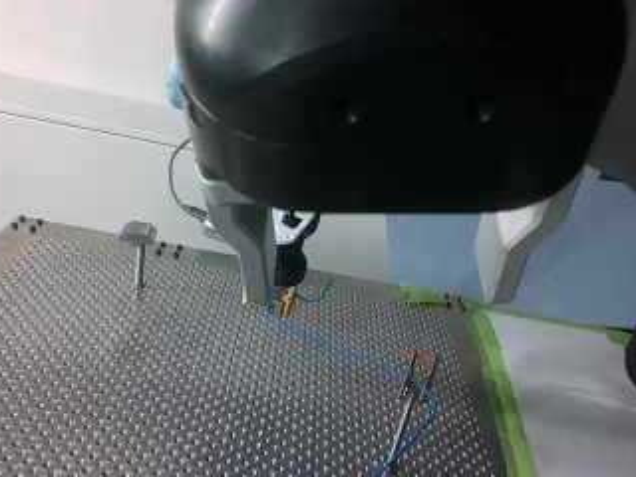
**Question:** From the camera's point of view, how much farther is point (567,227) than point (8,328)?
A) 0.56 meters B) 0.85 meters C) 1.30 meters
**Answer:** A) 0.56 meters

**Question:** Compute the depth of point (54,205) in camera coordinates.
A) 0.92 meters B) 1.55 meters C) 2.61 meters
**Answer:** B) 1.55 meters

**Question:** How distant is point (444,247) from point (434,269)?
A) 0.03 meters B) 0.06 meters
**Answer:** B) 0.06 meters

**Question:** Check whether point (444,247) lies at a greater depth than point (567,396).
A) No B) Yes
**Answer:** B) Yes

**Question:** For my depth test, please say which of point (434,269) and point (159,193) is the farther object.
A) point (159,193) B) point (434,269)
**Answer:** A) point (159,193)

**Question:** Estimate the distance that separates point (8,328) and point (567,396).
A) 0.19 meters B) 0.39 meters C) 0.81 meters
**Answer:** C) 0.81 meters

